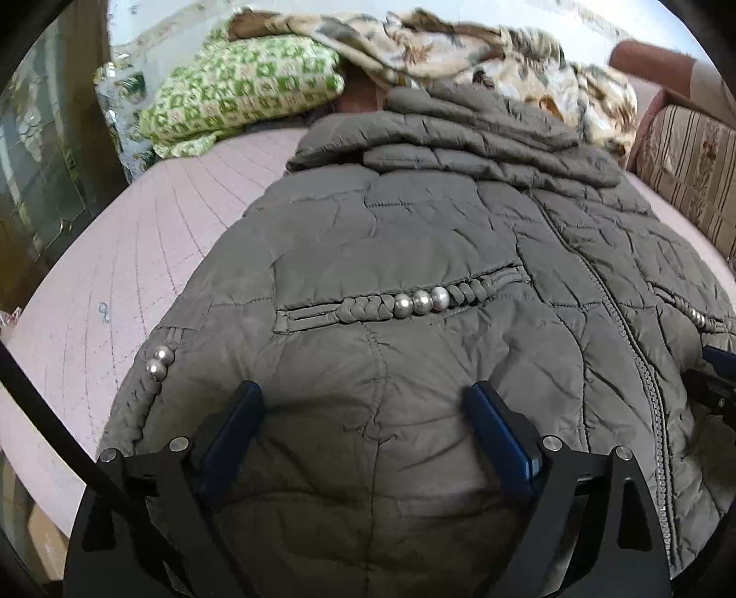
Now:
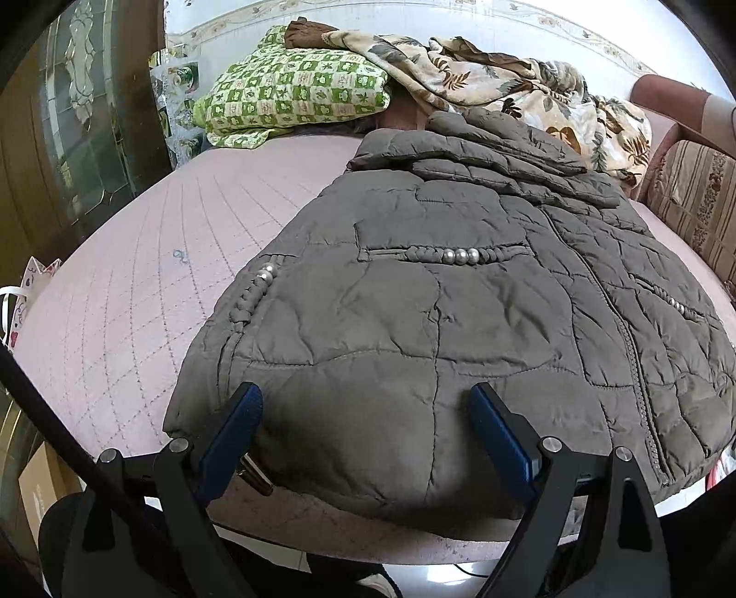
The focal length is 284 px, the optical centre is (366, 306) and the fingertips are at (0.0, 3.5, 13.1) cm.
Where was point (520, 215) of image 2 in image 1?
[507, 210]
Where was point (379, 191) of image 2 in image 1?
[316, 200]
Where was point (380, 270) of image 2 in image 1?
[302, 347]
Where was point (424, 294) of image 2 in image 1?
[361, 391]
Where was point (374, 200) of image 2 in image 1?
[305, 218]
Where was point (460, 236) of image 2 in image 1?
[420, 266]
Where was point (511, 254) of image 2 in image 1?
[496, 287]
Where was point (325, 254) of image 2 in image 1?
[232, 322]
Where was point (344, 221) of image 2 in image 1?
[261, 260]
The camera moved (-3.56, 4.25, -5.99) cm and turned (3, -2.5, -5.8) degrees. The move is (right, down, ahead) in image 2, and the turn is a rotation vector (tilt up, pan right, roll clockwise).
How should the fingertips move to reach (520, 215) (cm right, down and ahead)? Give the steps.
Match in image 1: (507, 210)
Lens distortion: too large to triangulate
Depth ≈ 25.5 cm
Right of the camera ≈ 16.2 cm
Down from the camera ≈ -9.6 cm
Offset = (right, down, depth) - fingertips = (16.2, -9.6, 25.5) - (0.0, 3.5, 13.1) = (16.2, -13.1, 12.4) cm
Between the fingers? no
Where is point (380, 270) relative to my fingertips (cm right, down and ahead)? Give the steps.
Match in image 1: (302, 347)
Lens distortion: small
Corrected for the turn = (302, 347) rotated by (-3, 2.5, 5.8) degrees = (310, 356)
Disparity in y = 356 - 270 = 86 px
Pixels from centre = 356 - 306 = 50 px
Depth = (focal length * move down - pixels from centre * move ahead) / disparity = (284 * 4.25 - 50 * (-5.99)) / 86 = (1207 - (-299.5)) / 86 = 1506.5 / 86 = 17.5 cm
Right of the camera = (x - centre x) * depth / focal length = (380 - 366) * 17.5 / 284 = 0.9 cm
Down from the camera = (y - centre y) * depth / focal length = (270 - 306) * 17.5 / 284 = -2.2 cm
Offset = (right, down, depth) - fingertips = (0.9, -2.2, 17.5) - (0.0, 3.5, 13.1) = (0.9, -5.7, 4.4) cm
Between the fingers? no
